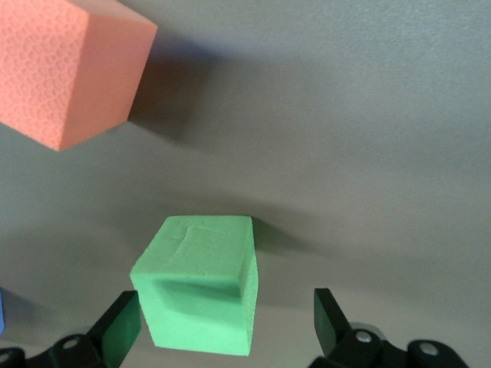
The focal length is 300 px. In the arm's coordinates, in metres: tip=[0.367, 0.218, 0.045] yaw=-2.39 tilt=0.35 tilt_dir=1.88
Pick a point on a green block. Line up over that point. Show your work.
Green block: pixel (199, 296)
Going straight down, the gripper lands at: (227, 293)
Gap right in the image: about -0.013 m
Gap up in the image: about 0.007 m
Image right, in the arm's axes = (cos(yaw), sin(yaw)) = (cos(-2.39), sin(-2.39)) = (-0.731, -0.683)
Image up, in the arm's axes = (-sin(yaw), cos(yaw)) = (0.683, -0.731)
Move = gap right * image right + gap up * image up = -0.013 * (-0.731, -0.683) + 0.007 * (0.683, -0.731) = (0.014, 0.004) m
Goal = tip + move = (0.367, 0.218) + (0.014, 0.004) = (0.381, 0.222) m
Distance to move = sqrt(0.014^2 + 0.004^2) = 0.015 m
Lined up already (within 0.02 m)? 0.015 < 0.02, so yes
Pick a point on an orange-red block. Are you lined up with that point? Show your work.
Orange-red block: pixel (66, 69)
Going straight down, the gripper lands at: (227, 293)
Gap right in the image: about -0.056 m
Gap up in the image: about 0.117 m
Image right, in the arm's axes = (cos(yaw), sin(yaw)) = (cos(-2.39), sin(-2.39)) = (-0.731, -0.683)
Image up, in the arm's axes = (-sin(yaw), cos(yaw)) = (0.683, -0.731)
Move = gap right * image right + gap up * image up = -0.056 * (-0.731, -0.683) + 0.117 * (0.683, -0.731) = (0.121, -0.047) m
Goal = tip + move = (0.367, 0.218) + (0.121, -0.047) = (0.488, 0.171) m
Distance to move = sqrt(0.121^2 + (-0.047)^2) = 0.130 m
Lined up (within 0.02 m)? 0.130 >= 0.02, so no
